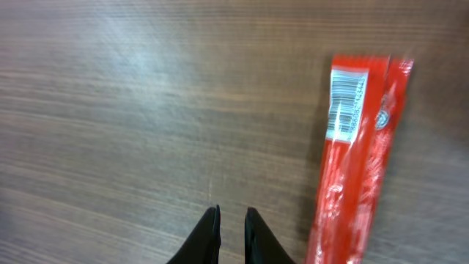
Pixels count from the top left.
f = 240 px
### How long do you think the barcode at x=347, y=81 is?
A. 5.2 cm
B. 3.1 cm
B. 3.1 cm

